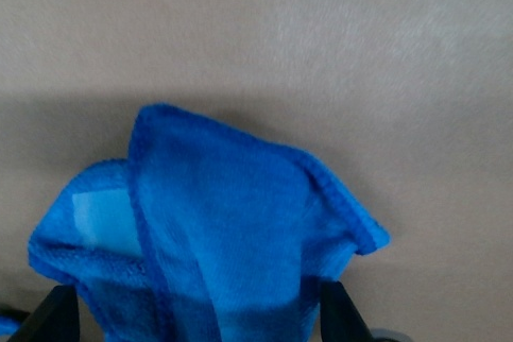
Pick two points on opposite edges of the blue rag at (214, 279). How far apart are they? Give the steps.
Real size ≈ 10.6 cm
Edge pixels: (58, 197), (310, 330)
Size in the image = √((310 − 58)² + (330 − 197)²) = 285 px
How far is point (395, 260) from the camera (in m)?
0.159
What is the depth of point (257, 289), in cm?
13.2
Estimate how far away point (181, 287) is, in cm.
13.8
